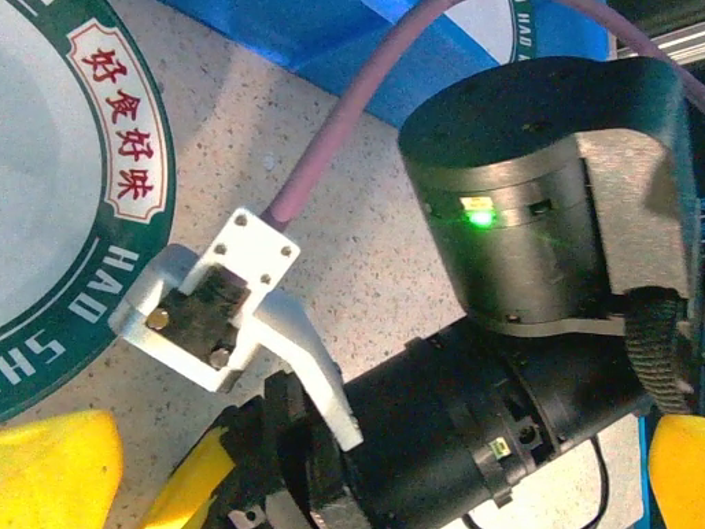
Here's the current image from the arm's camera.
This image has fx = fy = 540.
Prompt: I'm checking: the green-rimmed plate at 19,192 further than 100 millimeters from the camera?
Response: yes

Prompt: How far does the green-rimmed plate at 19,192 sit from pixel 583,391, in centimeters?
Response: 19.8 centimeters

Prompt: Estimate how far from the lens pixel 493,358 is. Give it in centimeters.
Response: 16.8 centimeters

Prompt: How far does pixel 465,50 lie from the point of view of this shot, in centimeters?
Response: 23.9 centimeters

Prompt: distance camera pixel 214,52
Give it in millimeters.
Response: 256 millimeters

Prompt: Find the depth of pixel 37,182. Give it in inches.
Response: 7.6 inches

